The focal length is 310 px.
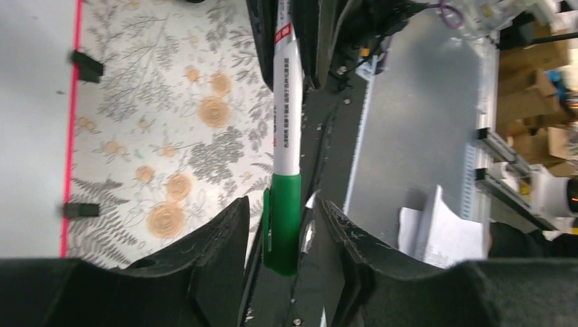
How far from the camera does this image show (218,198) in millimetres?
386

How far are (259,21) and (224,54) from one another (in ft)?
1.112

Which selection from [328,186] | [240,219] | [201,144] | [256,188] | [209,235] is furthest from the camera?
[328,186]

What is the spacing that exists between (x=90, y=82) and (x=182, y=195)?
6.13 inches

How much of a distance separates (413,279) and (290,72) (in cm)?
8.3

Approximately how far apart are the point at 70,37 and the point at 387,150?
499 millimetres

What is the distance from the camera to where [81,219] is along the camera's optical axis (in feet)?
0.994

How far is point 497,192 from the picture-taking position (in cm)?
78.0

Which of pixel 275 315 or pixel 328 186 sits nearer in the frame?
pixel 275 315

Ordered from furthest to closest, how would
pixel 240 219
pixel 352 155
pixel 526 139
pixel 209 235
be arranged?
pixel 526 139 > pixel 352 155 > pixel 240 219 > pixel 209 235

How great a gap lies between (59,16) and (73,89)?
0.256ft

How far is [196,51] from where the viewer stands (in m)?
0.399

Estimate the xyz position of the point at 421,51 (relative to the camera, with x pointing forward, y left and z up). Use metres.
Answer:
(0.691, -0.296, 0.251)

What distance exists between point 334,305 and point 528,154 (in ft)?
10.792

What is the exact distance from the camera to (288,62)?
107 mm

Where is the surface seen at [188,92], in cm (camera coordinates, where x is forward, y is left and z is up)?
(38.5, 12.6, 8.8)

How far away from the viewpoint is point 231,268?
10.2 cm

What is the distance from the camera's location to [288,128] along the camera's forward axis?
111mm

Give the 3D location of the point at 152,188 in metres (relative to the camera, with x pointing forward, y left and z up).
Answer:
(0.345, 0.154, -0.029)

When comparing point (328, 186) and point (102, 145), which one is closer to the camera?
point (102, 145)

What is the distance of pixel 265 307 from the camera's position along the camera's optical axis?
397mm

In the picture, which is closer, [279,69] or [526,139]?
[279,69]

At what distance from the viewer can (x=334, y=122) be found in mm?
512
